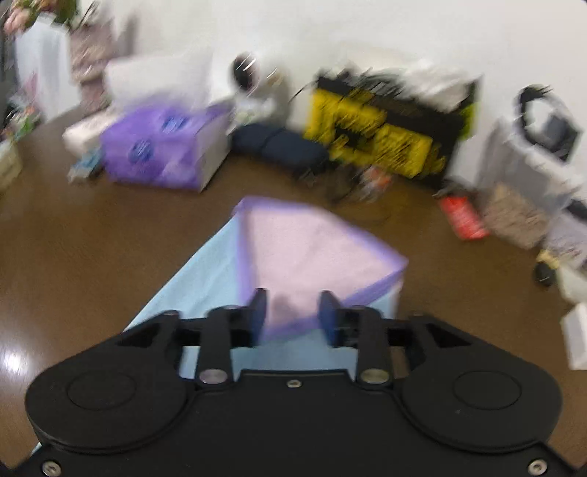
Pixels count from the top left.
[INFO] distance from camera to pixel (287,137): 32 cm
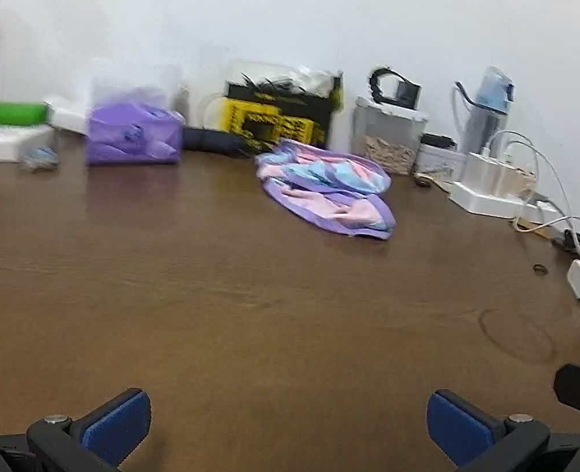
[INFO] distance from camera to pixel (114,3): 65 cm
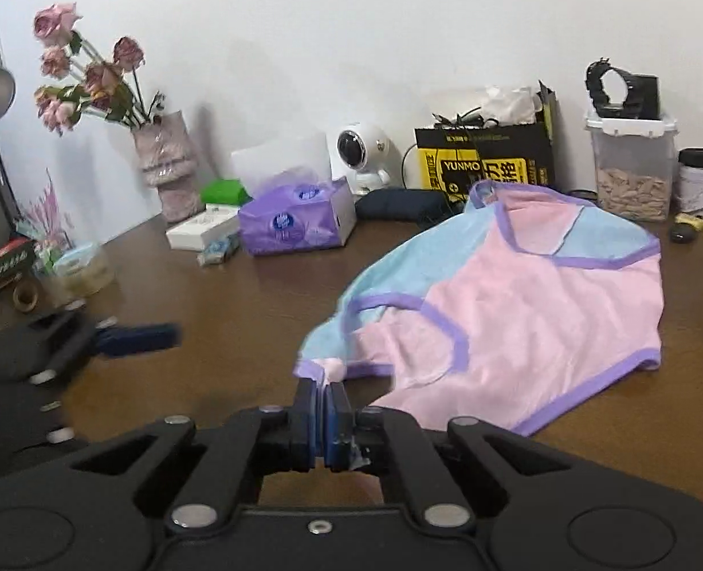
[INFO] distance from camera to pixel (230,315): 44 cm
